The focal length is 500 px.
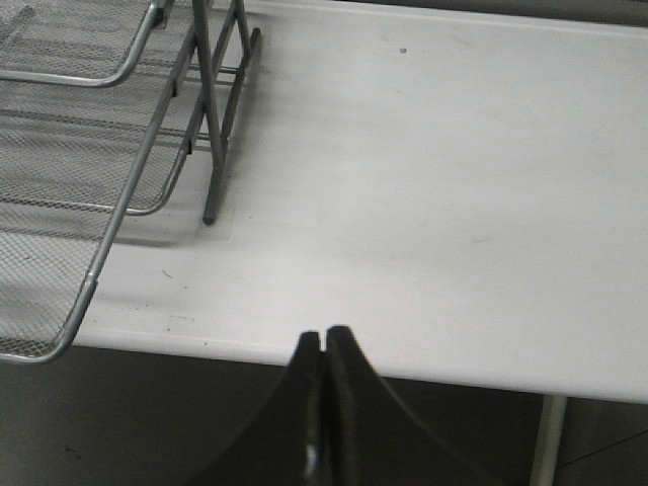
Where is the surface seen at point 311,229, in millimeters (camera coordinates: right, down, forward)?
(-9, -2, 451)

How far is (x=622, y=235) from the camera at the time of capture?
46.0 cm

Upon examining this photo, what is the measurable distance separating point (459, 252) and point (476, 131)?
157mm

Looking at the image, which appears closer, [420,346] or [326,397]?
[326,397]

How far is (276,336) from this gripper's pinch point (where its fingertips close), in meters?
0.284

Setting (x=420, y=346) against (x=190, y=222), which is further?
(x=190, y=222)

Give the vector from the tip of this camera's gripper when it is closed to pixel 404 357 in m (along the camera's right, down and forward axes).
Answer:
(0.062, 0.066, 0.271)

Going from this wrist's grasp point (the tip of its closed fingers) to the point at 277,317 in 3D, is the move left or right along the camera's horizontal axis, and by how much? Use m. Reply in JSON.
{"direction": "left", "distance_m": 0.038}

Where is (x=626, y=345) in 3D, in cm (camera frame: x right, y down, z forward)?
(24.3, 9.1, 40.0)

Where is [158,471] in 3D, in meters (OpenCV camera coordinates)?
(-0.316, 0.466, 0.978)

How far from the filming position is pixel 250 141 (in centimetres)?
50.8

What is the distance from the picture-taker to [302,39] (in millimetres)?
601

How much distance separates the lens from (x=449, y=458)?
6.5cm

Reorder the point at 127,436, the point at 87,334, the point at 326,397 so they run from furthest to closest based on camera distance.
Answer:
the point at 127,436 > the point at 87,334 > the point at 326,397

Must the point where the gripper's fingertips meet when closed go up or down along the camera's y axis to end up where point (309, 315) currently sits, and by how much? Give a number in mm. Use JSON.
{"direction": "down", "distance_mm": 36}

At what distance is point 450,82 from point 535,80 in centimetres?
9.9

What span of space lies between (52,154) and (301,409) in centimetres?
47.7

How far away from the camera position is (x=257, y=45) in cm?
58.8

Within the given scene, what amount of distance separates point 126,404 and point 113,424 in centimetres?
6.6

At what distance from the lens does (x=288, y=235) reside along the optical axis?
44.6 cm

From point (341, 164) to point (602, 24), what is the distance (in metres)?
0.417

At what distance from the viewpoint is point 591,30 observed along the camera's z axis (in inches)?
24.85

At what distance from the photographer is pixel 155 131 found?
351 mm

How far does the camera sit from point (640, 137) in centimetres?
53.2

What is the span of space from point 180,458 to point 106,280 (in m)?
0.698

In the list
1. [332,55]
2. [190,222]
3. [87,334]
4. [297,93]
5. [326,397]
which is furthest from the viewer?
[332,55]
